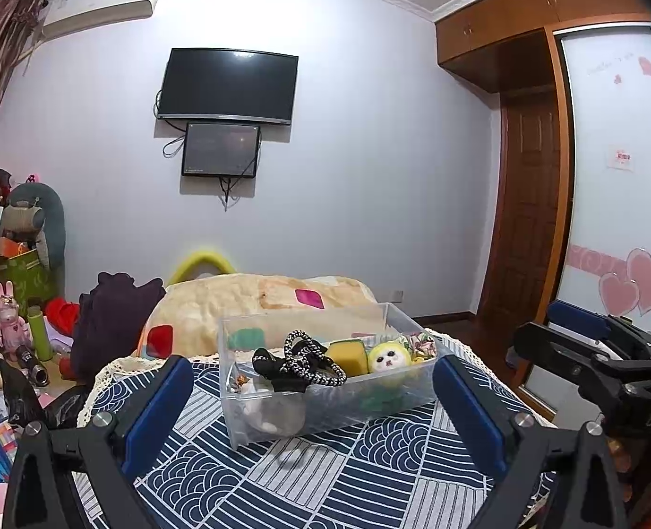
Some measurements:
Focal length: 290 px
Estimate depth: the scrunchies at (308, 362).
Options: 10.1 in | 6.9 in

10.1 in

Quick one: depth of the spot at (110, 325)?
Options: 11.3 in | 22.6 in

22.6 in

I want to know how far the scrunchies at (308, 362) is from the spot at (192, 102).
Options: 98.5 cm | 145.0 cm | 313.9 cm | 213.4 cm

145.0 cm

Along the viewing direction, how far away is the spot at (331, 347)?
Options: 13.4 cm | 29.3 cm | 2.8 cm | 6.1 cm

29.3 cm

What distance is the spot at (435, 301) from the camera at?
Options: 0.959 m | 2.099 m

2.099 m

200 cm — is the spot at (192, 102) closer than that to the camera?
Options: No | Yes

Yes

